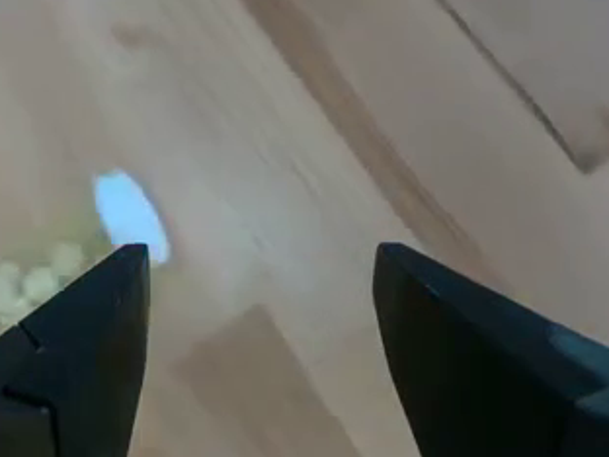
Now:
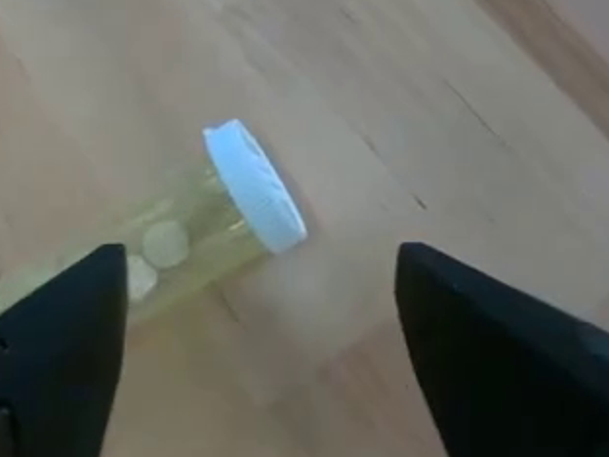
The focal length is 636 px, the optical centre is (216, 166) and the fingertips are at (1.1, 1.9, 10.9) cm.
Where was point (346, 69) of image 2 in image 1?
[212, 136]
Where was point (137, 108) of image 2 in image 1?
[55, 153]
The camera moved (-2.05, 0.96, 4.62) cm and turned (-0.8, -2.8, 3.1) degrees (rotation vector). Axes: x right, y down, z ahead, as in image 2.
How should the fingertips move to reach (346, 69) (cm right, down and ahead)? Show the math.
Match in image 1: (212, 136)
Lens distortion: small
Corrected for the turn = (212, 136) rotated by (0.8, 2.8, -3.1) degrees = (241, 126)
Parallax in x = 241 − 346 = -105 px
Pixels from centre = 241 − 216 = 25 px
Depth = (focal length × move right − pixels from centre × move ahead) / parallax = (636 × (-2.05) − 25 × 4.62) / (-105) = (-1303.8 − 115.5) / (-105) = -1419.3 / (-105) = 13.5 cm
Right of the camera = (x − centre x) × depth / focal length = (346 − 216) × 13.5 / 636 = 2.8 cm
Down from the camera = (y − centre y) × depth / focal length = (69 − 166) × 13.5 / 636 = -2.1 cm
Offset = (right, down, depth) − fingertips = (2.8, -2.1, 13.5) − (1.1, 1.9, 10.9) = (1.7, -4.0, 2.6) cm
Would closing now pinch that exact spot? no
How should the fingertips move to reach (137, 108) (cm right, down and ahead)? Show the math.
Match in image 1: (55, 153)
Lens distortion: small
Corrected for the turn = (55, 153) rotated by (0.8, 2.8, -3.1) degrees = (87, 152)
Parallax in x = 87 − 137 = -50 px
Pixels from centre = 87 − 216 = -129 px
Depth = (focal length × move right − pixels from centre × move ahead) / parallax = (636 × (-2.05) − (-129) × 4.62) / (-50) = (-1303.8 − (-595.98)) / (-50) = -707.82 / (-50) = 14.2 cm
Right of the camera = (x − centre x) × depth / focal length = (137 − 216) × 14.2 / 636 = -1.8 cm
Down from the camera = (y − centre y) × depth / focal length = (108 − 166) × 14.2 / 636 = -1.3 cm
Offset = (right, down, depth) − fingertips = (-1.8, -1.3, 14.2) − (1.1, 1.9, 10.9) = (-2.9, -3.2, 3.3) cm
Would closing now pinch that exact spot? no
